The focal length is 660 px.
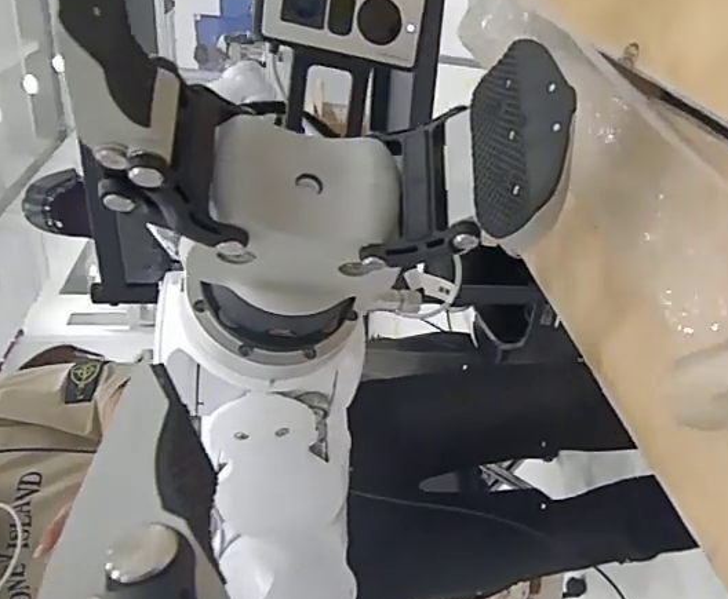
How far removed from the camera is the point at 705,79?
15.3 cm

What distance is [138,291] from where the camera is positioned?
0.836 meters

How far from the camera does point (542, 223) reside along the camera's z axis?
181 millimetres

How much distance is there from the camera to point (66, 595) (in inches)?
3.44

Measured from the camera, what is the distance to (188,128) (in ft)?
0.672

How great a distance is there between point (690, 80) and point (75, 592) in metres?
0.162

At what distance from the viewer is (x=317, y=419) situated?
363mm

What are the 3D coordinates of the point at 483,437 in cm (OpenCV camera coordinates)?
(14.7, 19.2, 88.5)

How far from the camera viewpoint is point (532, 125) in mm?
179

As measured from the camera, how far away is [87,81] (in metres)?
0.171

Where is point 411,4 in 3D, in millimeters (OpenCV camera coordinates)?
(16, -115, 268)

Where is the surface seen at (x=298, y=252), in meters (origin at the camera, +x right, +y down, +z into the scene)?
(-0.022, -0.013, 0.225)

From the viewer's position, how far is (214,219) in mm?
213
